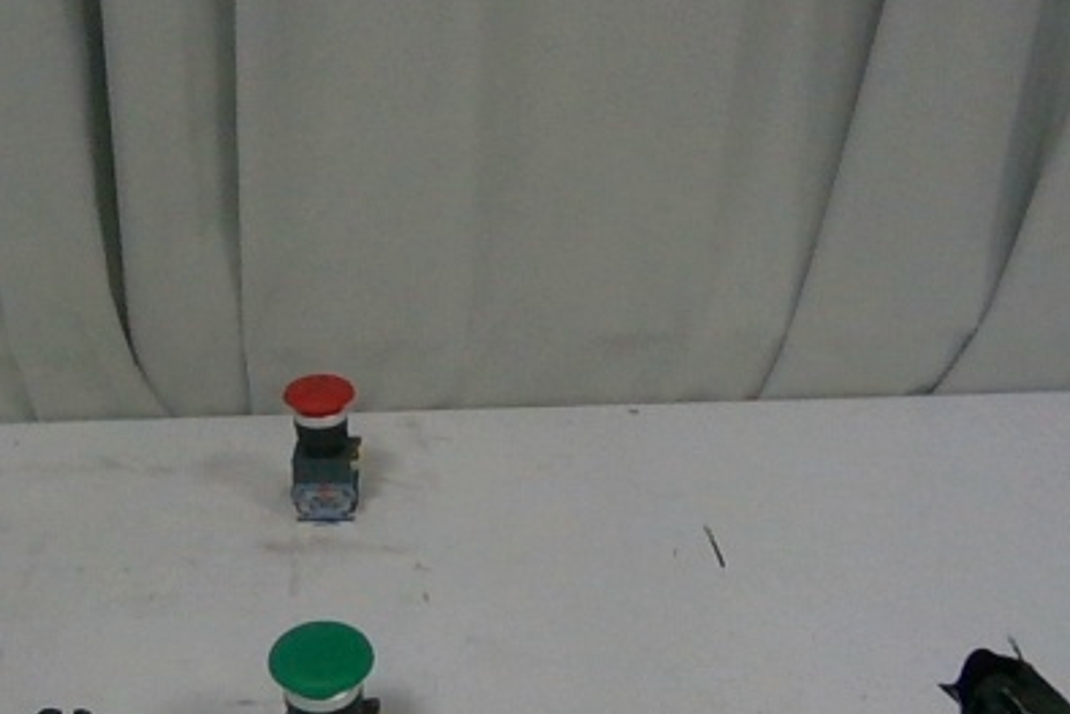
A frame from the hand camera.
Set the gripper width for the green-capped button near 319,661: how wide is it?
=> 37 mm
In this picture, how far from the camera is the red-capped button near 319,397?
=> 569 mm
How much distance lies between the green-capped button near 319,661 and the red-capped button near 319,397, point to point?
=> 210 mm
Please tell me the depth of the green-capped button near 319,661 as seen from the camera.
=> 389 mm
